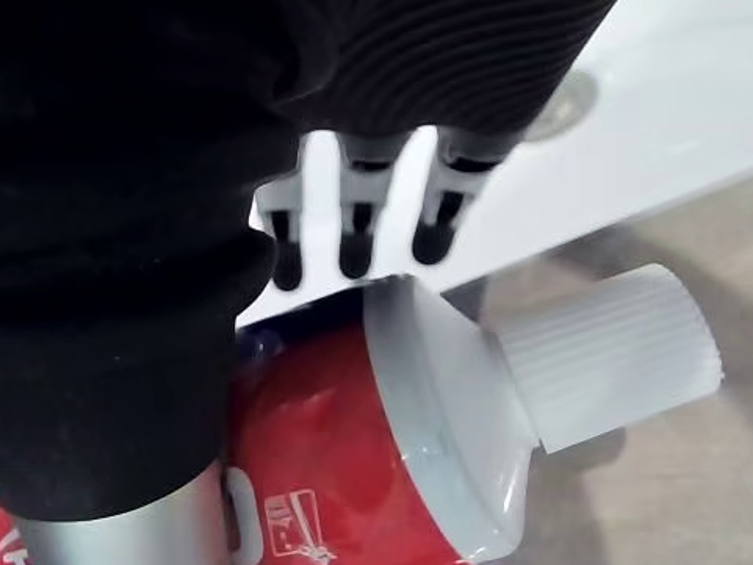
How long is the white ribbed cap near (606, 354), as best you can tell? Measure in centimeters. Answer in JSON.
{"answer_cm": 4.4}
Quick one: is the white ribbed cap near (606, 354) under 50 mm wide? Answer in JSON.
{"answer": true}
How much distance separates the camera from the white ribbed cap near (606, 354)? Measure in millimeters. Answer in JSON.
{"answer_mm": 103}
